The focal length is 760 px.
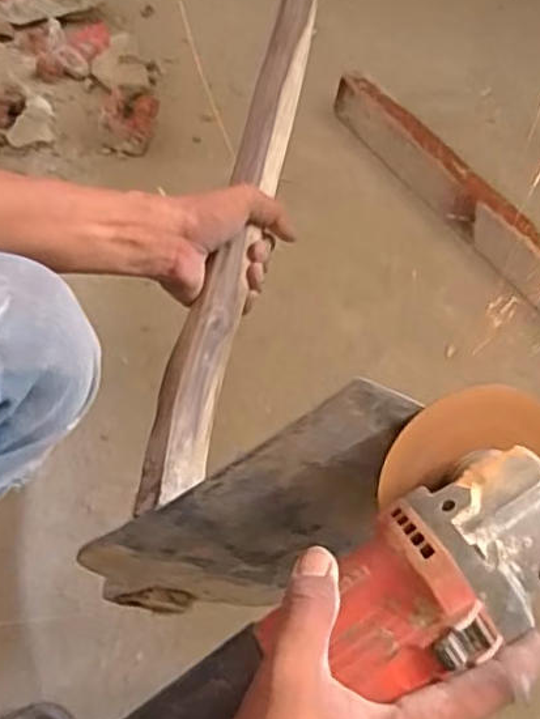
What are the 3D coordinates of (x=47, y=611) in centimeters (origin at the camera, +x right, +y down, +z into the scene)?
(-17.5, 19.8, 60.1)

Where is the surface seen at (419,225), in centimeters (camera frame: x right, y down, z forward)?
(16.9, -15.2, 85.4)

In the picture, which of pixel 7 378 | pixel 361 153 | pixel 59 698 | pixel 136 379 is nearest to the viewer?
pixel 7 378

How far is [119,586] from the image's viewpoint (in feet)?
1.574

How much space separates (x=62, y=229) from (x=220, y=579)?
0.244 m

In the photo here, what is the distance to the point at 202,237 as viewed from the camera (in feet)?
1.771

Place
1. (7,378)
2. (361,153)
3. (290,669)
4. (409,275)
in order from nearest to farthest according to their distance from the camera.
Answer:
(290,669)
(7,378)
(409,275)
(361,153)

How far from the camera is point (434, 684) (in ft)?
0.990

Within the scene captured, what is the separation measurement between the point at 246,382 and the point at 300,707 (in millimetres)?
469

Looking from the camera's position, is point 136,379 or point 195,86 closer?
point 136,379

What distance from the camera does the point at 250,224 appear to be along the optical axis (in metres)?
0.585

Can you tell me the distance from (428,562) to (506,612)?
0.038 meters

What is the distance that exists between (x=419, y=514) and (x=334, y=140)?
0.696 metres

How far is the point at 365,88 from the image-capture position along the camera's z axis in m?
0.916

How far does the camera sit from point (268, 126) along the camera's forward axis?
60.3cm

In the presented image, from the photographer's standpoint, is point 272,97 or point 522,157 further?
point 522,157

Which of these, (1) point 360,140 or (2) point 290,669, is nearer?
(2) point 290,669

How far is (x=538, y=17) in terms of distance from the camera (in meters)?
1.143

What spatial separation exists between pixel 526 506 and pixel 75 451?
18.26 inches

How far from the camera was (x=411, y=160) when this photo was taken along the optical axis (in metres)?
0.880

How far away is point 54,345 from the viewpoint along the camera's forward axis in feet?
1.371

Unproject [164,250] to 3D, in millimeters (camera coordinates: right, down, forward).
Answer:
(-73, -75, 527)

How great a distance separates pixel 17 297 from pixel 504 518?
0.277 meters
